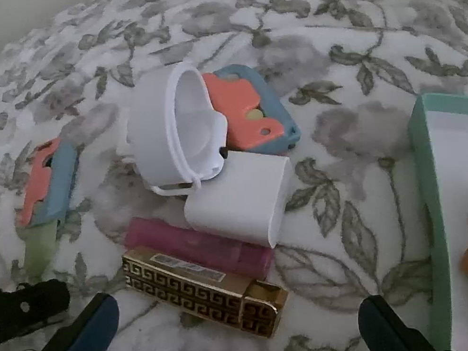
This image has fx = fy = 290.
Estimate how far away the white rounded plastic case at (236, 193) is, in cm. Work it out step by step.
Actual span ~ 4.2 cm
Opposite edges: (228, 237), (244, 152)
Span in the image = sqrt((244 - 228)**2 + (237 - 152)**2) = 86 px
Depth = focal length * actual span / span in the image = 290 * 4.2 / 86 = 14.2 cm
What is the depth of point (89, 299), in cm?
15.7
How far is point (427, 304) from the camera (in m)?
0.117
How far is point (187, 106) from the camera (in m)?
0.147
